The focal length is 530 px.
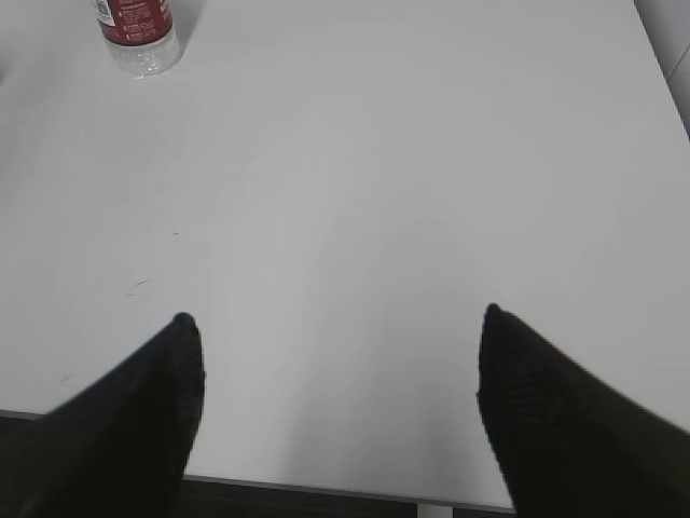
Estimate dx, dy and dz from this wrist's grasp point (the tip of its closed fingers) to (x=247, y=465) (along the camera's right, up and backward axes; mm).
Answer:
(-58, -109, -195)

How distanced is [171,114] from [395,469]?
35.3 centimetres

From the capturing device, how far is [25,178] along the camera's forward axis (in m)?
0.431

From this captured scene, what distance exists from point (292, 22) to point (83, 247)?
32.7cm

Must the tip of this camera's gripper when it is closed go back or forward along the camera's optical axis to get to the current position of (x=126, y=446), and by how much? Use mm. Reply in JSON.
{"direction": "back", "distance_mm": 40}

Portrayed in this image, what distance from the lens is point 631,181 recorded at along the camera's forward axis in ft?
1.508

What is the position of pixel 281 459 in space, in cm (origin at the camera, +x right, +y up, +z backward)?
(-3.9, -13.2, -31.9)

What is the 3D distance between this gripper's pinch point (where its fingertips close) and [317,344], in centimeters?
24.5

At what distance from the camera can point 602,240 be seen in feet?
1.385

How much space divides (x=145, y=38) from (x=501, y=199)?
34.6 cm

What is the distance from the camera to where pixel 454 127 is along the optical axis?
1.604 ft

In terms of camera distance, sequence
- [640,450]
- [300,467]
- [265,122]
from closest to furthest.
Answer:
[640,450]
[300,467]
[265,122]

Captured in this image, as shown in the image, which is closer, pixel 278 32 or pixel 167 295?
pixel 167 295

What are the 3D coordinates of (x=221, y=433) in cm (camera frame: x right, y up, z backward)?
(-7.7, -11.9, -32.6)

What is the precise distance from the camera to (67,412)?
3.18 inches

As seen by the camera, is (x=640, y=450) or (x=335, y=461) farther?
(x=335, y=461)

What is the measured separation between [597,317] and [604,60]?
12.23 inches

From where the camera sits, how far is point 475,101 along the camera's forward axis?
51.1 centimetres

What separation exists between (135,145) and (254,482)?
29.6 centimetres

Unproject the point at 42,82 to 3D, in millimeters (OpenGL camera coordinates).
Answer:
(-284, 146, -497)

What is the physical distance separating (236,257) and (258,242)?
0.067 feet

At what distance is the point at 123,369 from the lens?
0.093 metres

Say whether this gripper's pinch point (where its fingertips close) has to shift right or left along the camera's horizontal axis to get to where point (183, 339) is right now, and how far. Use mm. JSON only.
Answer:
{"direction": "left", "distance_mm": 32}

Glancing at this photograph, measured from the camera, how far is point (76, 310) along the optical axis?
36.7cm

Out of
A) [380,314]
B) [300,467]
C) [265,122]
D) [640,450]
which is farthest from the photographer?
[265,122]

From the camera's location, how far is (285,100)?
49.9 cm

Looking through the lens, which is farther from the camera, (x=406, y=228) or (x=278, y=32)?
(x=278, y=32)
